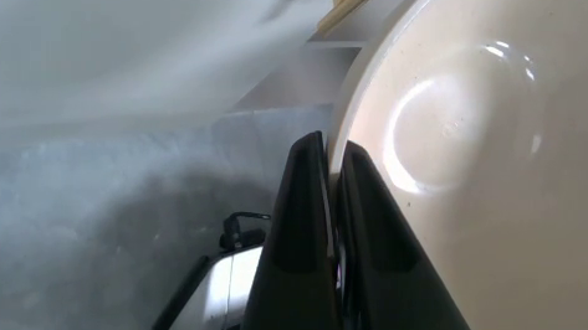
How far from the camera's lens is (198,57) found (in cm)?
38.4

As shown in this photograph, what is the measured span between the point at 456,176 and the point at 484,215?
21 mm

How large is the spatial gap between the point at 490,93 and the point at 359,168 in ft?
0.28

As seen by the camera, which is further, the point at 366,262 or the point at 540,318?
the point at 540,318

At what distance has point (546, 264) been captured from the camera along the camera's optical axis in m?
0.16

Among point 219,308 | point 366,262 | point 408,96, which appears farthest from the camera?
point 219,308

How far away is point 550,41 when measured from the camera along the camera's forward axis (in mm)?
141

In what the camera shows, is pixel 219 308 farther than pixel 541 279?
Yes

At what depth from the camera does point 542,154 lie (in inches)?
6.30

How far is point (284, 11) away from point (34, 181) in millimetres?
493

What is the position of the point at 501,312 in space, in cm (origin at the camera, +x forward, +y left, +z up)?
(15.3, -8.0, -5.6)

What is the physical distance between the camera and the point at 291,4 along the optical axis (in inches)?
12.19

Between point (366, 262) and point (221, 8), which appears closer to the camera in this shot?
point (366, 262)

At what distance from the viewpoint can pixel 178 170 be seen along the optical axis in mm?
720

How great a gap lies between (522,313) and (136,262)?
0.65m

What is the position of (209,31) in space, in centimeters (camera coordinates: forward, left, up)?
(32.8, 6.8, 10.7)

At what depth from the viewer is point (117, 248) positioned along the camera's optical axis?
2.193ft

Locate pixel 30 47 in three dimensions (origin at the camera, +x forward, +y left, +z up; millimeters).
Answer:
(292, 189, 84)

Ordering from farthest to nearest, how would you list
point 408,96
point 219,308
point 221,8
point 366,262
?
point 219,308 → point 221,8 → point 408,96 → point 366,262

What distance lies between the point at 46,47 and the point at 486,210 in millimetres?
309

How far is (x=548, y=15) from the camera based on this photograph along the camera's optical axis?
134 mm

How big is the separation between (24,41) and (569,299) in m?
0.35

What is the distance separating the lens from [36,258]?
0.61 metres
